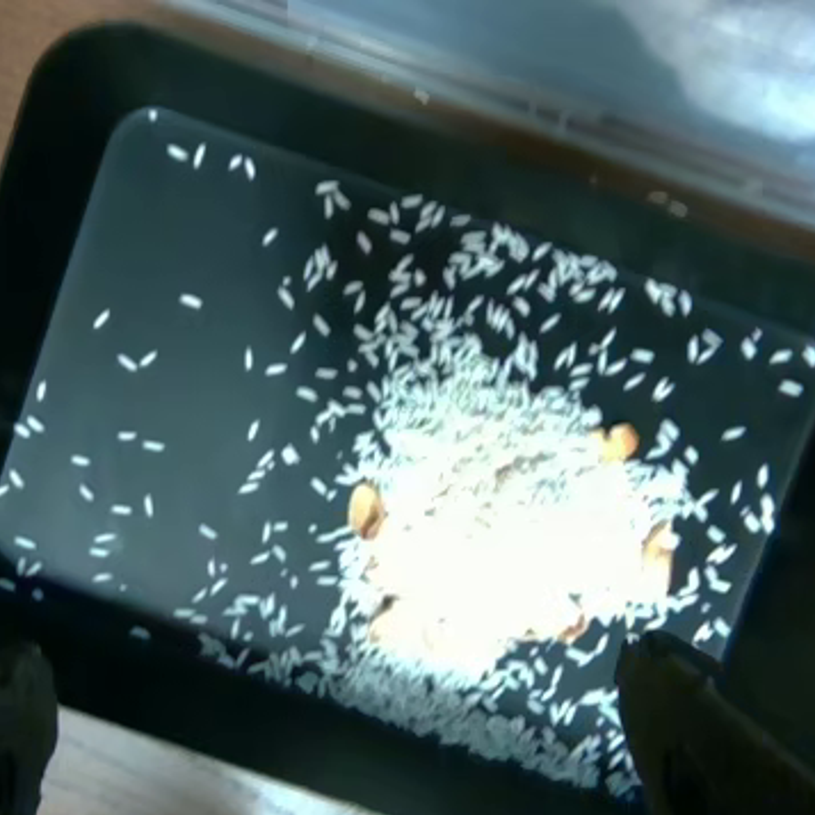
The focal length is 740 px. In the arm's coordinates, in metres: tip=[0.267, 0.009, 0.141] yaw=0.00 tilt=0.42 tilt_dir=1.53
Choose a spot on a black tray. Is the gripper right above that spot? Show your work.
Black tray: pixel (119, 69)
Where the gripper would land: (319, 496)
Error right in the image ≈ -0.060 m
Error up in the image ≈ 0.129 m
Image right, in the arm's axes = (cos(yaw), sin(yaw)) = (cos(0.00), sin(0.00)) = (1.000, 0.000)
Image up, in the arm's axes = (-sin(yaw), cos(yaw)) = (0.000, 1.000)
Move = error right × image right + error up × image up = -0.060 × (1.000, 0.000) + 0.129 × (0.000, 1.000) = (-0.060, 0.129) m
New position = tip + move = (0.267, 0.009) + (-0.060, 0.129) = (0.207, 0.138) m
Distance to move = √((-0.060)² + 0.129²) = 0.142 m
Lined up (within 0.02 m)? 0.142 ≥ 0.02, so no
